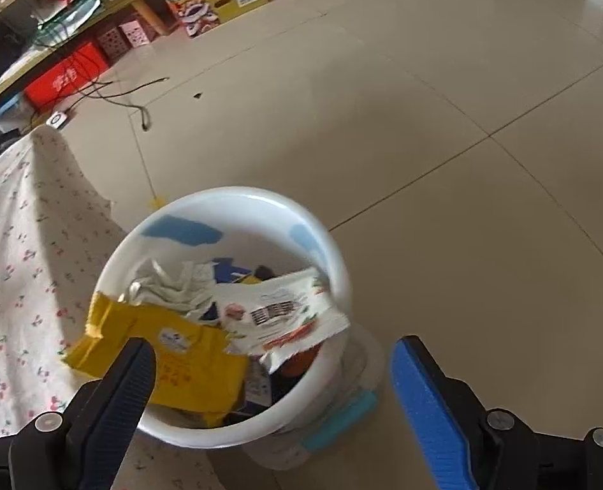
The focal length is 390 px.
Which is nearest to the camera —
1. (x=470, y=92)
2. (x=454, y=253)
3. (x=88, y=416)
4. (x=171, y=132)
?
(x=88, y=416)

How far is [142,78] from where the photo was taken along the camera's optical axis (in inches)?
38.69

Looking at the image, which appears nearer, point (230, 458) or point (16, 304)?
point (16, 304)

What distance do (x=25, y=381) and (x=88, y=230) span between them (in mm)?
226

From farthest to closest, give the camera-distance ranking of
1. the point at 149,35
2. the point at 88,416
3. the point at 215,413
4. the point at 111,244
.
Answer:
the point at 149,35 → the point at 111,244 → the point at 215,413 → the point at 88,416

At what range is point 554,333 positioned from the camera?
18.47 inches

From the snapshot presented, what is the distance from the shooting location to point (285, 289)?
0.271 metres

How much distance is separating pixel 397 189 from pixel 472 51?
0.456 meters

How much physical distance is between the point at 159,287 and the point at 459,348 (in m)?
0.401

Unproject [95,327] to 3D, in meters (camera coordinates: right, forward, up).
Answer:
(-0.134, 0.228, -0.055)

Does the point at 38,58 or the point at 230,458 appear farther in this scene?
the point at 38,58

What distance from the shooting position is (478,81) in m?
0.724

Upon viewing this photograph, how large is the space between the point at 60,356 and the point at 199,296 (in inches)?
4.69

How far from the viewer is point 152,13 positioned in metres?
1.003

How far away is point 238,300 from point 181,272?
0.203 feet

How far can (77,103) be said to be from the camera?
1014 millimetres

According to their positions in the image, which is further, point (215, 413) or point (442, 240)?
point (442, 240)

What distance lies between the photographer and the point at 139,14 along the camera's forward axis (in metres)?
1.007

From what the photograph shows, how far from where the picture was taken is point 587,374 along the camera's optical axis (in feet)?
1.405

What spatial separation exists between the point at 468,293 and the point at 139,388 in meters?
0.518

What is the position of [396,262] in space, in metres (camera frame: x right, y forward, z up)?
(0.142, 0.572, -0.026)

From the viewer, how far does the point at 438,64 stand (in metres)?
0.770

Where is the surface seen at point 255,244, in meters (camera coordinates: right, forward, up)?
(-0.041, 0.345, 0.000)
